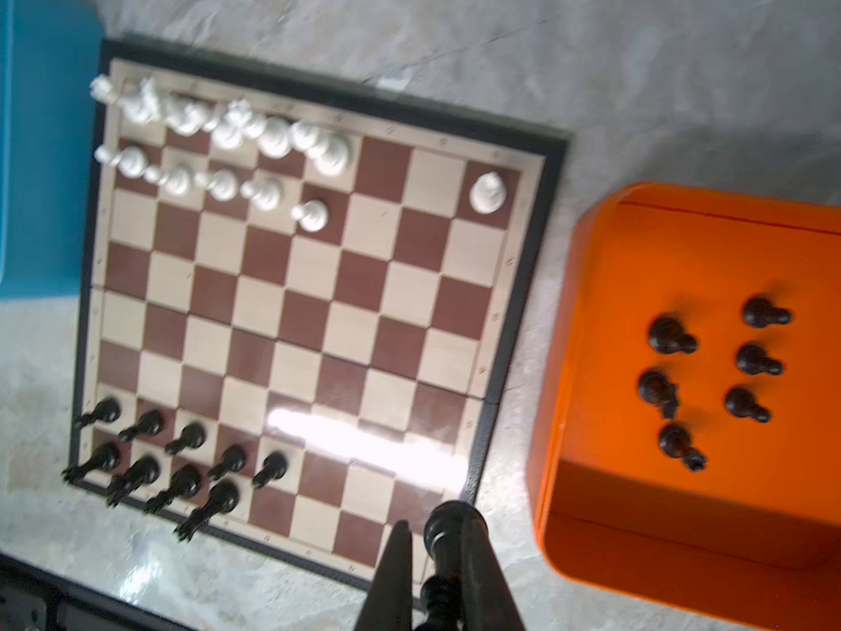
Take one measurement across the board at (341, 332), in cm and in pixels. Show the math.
Actual span ~ 28.2 cm
Edges: (85, 267), (506, 374)
Span in the image = sqrt((506 - 85)**2 + (374 - 267)**2) = 434 px
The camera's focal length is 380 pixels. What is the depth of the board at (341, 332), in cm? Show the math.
Depth = focal length * actual span / span in the image = 380 * 28.2 / 434 = 24.7 cm
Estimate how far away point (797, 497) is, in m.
0.22
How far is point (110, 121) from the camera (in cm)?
23.8
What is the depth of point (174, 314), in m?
0.25
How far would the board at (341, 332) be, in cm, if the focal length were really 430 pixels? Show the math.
Depth = focal length * actual span / span in the image = 430 * 28.2 / 434 = 27.9 cm
